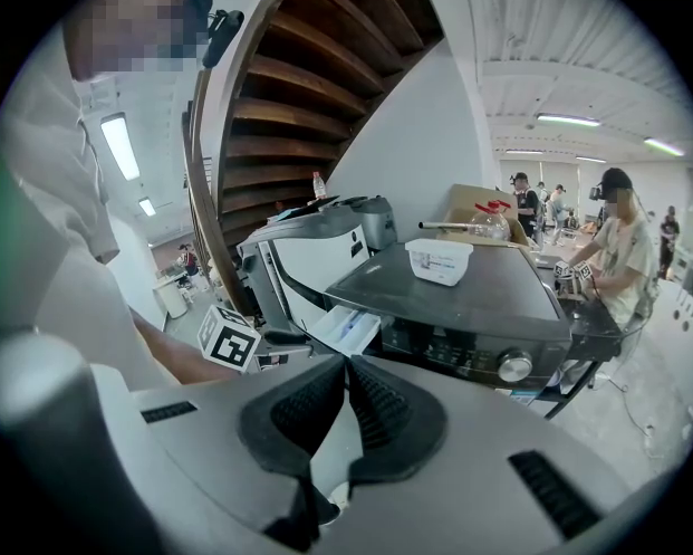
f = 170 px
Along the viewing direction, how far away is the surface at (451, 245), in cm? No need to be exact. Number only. 38
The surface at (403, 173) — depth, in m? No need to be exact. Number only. 1.37
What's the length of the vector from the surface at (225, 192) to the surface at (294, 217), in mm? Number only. 1002
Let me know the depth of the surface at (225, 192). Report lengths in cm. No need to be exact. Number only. 119
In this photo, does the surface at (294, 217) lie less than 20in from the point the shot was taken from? No
